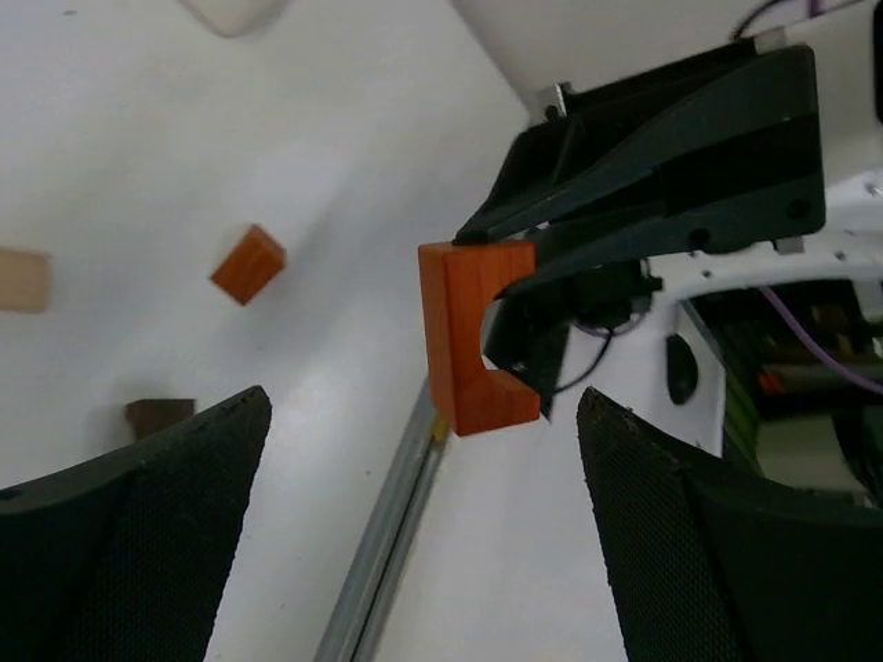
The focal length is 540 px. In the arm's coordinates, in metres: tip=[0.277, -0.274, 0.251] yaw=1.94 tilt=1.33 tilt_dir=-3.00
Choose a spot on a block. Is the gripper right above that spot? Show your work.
Block: pixel (255, 261)
Going straight down, the gripper lands at: (148, 466)
Gap right in the image ≈ 0.035 m
Gap up in the image ≈ 0.137 m
Image right, in the arm's axes = (cos(yaw), sin(yaw)) = (cos(1.94), sin(1.94)) = (-0.361, 0.933)
Image up, in the arm's axes = (-sin(yaw), cos(yaw)) = (-0.933, -0.361)
Move = gap right * image right + gap up * image up = 0.035 * (-0.361, 0.933) + 0.137 * (-0.933, -0.361) = (-0.140, -0.017) m
Target = tip + move = (0.277, -0.274) + (-0.140, -0.017) = (0.137, -0.291) m
Length of the move = sqrt((-0.140)^2 + (-0.017)^2) = 0.141 m
Lined up (within 0.02 m)? 0.141 >= 0.02, so no
